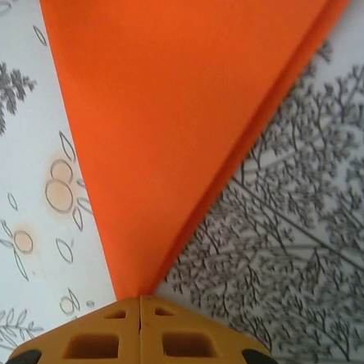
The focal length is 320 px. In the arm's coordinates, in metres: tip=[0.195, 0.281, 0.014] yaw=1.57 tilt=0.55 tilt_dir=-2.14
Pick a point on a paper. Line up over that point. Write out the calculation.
Paper: at (178, 124)
Where the gripper would land: (143, 310)
Gap right in the image ~ 0.011 m
Gap up in the image ~ 0.053 m
Image right, in the arm's axes = (cos(yaw), sin(yaw)) = (cos(1.57), sin(1.57)) = (0.001, 1.000)
Image up, in the arm's axes = (-sin(yaw), cos(yaw)) = (-1.000, 0.001)
Move = gap right * image right + gap up * image up = 0.011 * (0.001, 1.000) + 0.053 * (-1.000, 0.001) = (-0.053, 0.011) m
Goal = tip + move = (0.195, 0.281) + (-0.053, 0.011) = (0.142, 0.292) m
Distance to move = sqrt((-0.053)**2 + 0.011**2) = 0.054 m
Lined up before the move (within 0.02 m)? 0.054 >= 0.02, so no
